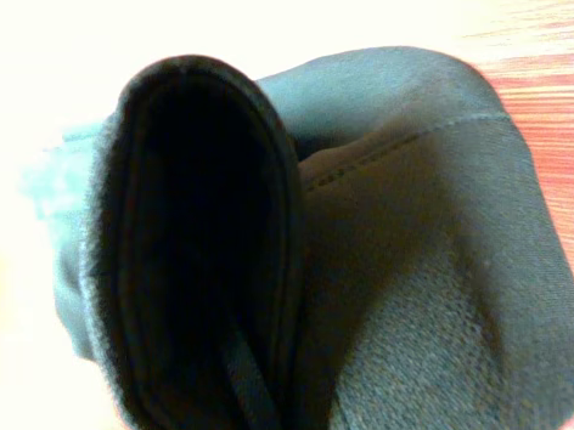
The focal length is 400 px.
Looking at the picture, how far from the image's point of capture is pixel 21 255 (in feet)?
1.589

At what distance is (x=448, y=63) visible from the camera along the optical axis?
196 millimetres

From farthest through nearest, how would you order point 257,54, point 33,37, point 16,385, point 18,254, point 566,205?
point 16,385
point 18,254
point 33,37
point 257,54
point 566,205

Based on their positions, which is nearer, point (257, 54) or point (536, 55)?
point (536, 55)

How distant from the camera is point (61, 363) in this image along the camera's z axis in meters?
0.452

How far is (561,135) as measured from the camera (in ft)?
0.569

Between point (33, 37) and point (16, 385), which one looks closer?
point (33, 37)

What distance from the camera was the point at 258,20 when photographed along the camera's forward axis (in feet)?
0.856

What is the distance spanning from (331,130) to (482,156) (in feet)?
0.268

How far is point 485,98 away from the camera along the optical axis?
186 mm

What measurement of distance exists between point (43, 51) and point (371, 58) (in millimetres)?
370

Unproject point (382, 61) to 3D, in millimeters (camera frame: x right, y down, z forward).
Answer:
(52, -84, 213)

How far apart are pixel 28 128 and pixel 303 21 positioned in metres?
0.363

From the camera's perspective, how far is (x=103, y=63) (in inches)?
14.13

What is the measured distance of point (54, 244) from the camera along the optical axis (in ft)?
1.394

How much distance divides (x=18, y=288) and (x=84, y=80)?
285 millimetres

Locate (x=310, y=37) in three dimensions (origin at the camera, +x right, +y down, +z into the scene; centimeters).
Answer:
(1.5, -10.9, 24.0)

